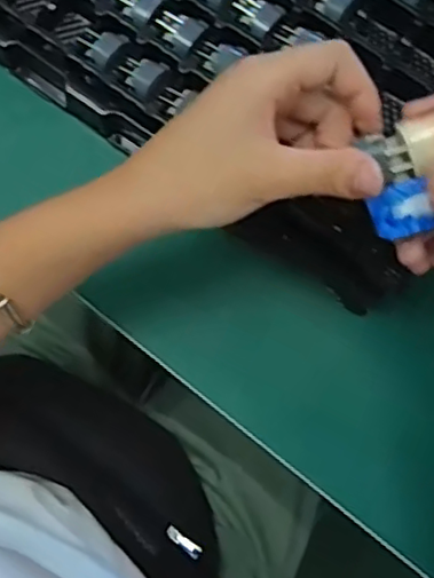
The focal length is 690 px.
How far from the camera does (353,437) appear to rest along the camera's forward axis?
481mm

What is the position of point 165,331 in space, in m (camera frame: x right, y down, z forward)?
(-0.036, 0.028, 0.486)

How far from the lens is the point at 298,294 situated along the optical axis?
19.26 inches

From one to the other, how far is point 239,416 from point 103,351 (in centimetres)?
17.3

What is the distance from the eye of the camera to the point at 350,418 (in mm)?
483

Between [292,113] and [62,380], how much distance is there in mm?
318

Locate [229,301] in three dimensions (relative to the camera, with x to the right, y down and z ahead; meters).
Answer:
(0.008, 0.007, 0.491)

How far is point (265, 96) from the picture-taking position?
304mm

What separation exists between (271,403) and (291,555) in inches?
6.56

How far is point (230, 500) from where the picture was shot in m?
0.549

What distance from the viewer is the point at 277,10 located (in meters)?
0.424

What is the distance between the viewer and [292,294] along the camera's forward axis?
19.27 inches

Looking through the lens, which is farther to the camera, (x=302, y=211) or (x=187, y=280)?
(x=187, y=280)

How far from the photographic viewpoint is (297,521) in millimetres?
581

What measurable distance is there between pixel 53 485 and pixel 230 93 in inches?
12.03

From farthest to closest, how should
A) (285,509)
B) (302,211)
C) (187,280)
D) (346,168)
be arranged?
(285,509), (187,280), (302,211), (346,168)

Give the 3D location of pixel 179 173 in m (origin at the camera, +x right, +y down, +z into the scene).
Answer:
(-0.017, -0.053, 0.310)

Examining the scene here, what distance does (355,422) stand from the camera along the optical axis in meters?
0.482

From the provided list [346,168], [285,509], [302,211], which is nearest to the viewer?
[346,168]

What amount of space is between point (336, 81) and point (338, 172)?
5.4 centimetres

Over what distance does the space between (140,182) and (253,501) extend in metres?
0.322

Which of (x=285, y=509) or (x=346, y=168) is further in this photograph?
(x=285, y=509)
